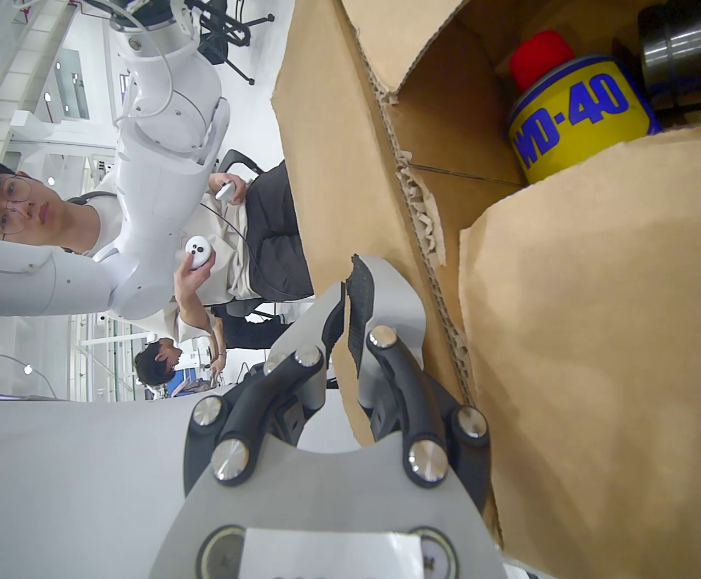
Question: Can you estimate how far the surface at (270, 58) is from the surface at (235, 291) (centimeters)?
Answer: 209.1 centimeters

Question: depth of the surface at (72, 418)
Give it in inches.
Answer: 8.8 inches

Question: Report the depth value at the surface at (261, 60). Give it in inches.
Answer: 82.1 inches

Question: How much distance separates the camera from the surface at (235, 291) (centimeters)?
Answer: 82.1 centimeters

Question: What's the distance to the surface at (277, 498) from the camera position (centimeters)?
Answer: 5.4 centimeters

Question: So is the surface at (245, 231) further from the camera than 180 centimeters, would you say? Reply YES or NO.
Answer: NO

